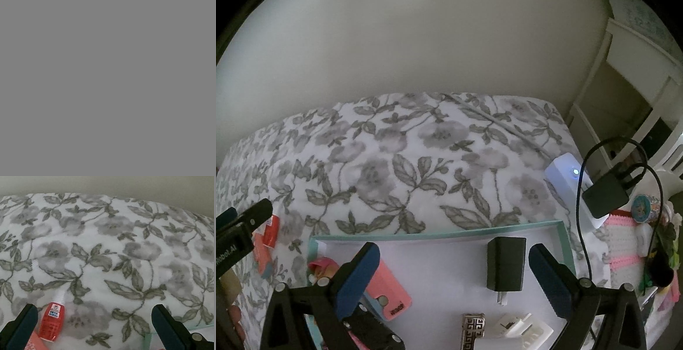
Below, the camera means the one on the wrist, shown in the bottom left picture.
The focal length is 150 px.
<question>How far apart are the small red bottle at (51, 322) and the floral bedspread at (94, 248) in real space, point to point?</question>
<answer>I get 14.1cm.</answer>
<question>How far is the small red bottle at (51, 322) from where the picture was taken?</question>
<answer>Roughly 17.2cm from the viewpoint.</answer>
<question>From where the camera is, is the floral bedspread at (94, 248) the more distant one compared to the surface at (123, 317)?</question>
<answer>yes</answer>
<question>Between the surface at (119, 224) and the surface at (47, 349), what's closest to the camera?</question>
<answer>It's the surface at (47, 349).</answer>
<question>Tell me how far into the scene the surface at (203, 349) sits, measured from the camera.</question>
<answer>That's 5.7cm.</answer>
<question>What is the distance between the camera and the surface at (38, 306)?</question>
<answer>Close to 19.8cm.</answer>
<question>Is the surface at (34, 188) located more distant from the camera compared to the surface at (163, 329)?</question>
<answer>yes</answer>
